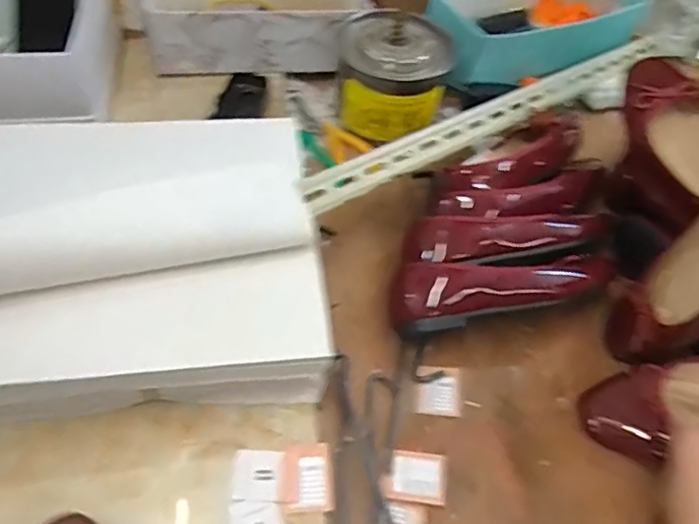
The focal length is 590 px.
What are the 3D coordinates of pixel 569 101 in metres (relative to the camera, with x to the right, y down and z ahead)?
(0.302, -0.221, 0.795)

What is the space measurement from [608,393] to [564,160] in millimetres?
262

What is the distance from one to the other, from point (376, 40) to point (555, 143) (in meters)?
0.241

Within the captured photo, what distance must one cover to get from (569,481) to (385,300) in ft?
0.734

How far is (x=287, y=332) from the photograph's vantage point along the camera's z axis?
461 millimetres

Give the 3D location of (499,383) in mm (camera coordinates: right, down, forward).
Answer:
(143, 115, 577)

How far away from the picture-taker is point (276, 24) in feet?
2.325

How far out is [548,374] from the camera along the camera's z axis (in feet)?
1.934

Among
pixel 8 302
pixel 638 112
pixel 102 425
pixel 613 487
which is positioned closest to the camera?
pixel 8 302

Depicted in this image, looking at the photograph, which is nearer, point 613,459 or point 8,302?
point 8,302

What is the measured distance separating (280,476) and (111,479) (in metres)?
0.130

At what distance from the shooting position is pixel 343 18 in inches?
26.87

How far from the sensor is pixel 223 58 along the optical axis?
0.717m

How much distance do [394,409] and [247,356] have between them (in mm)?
152

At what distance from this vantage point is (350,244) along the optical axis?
0.627 m

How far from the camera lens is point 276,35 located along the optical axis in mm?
719

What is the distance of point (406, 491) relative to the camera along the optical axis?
1.603 ft

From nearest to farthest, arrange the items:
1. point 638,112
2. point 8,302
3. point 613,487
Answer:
point 8,302 → point 613,487 → point 638,112

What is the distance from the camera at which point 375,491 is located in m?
0.489

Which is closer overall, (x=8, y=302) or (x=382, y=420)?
(x=8, y=302)

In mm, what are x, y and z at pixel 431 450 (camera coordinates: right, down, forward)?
(69, 157, 513)

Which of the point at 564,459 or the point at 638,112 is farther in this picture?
the point at 638,112

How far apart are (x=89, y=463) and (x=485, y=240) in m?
0.400
